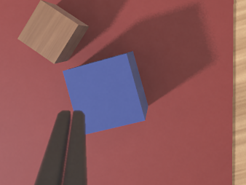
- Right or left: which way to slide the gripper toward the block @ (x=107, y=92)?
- right
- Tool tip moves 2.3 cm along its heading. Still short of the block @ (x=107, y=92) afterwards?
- yes
